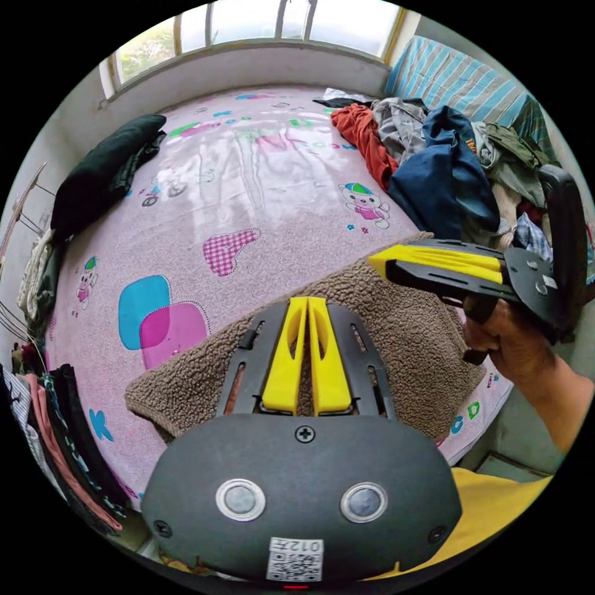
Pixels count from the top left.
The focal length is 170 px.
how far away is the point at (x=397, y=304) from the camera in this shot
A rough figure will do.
Around 23 cm.
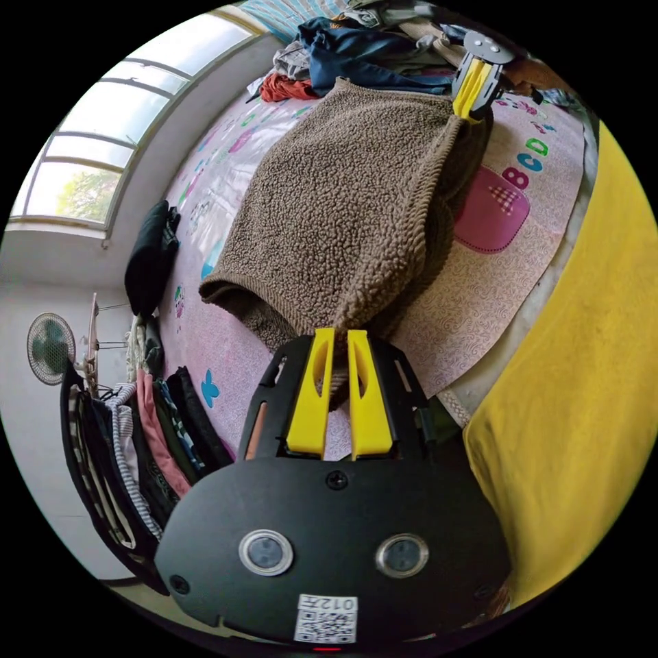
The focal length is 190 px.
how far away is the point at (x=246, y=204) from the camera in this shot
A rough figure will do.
Around 28 cm.
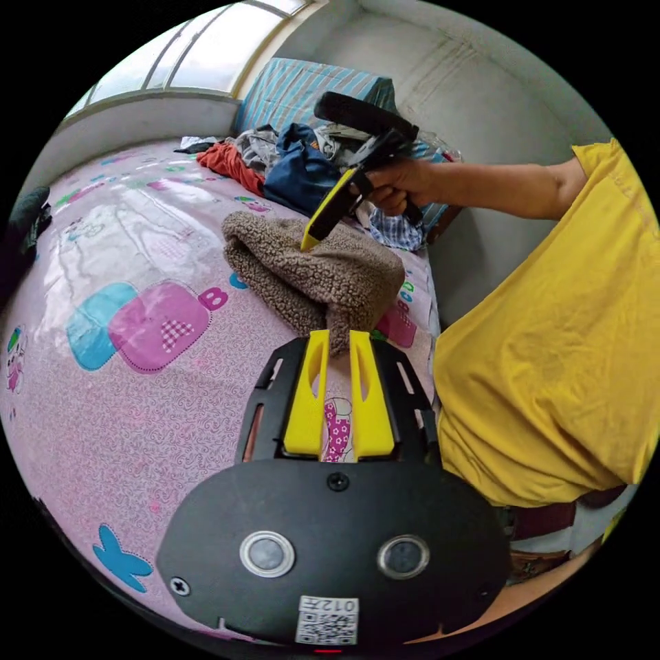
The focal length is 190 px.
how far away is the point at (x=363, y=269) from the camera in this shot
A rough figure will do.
Around 29 cm.
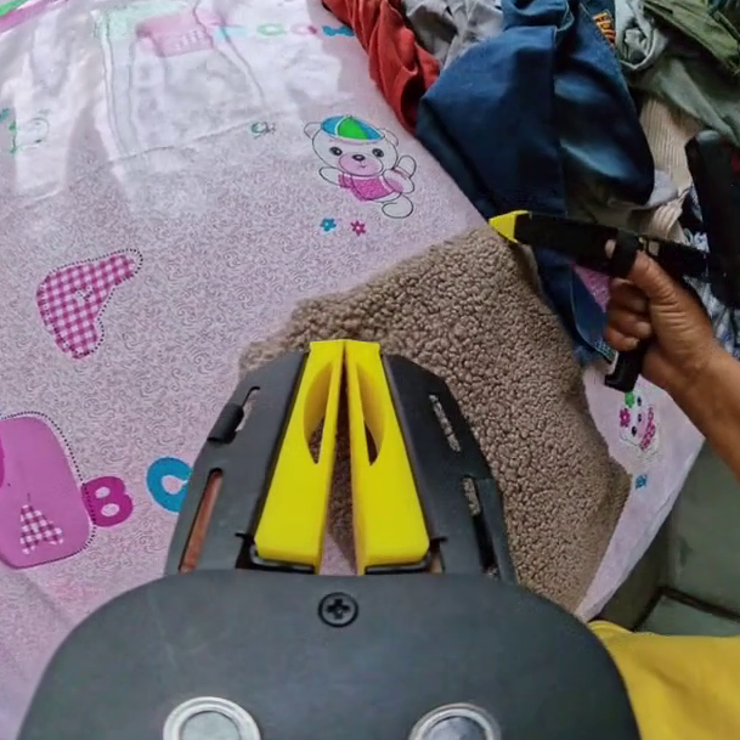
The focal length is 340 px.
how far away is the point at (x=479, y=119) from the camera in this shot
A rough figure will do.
Around 31 cm.
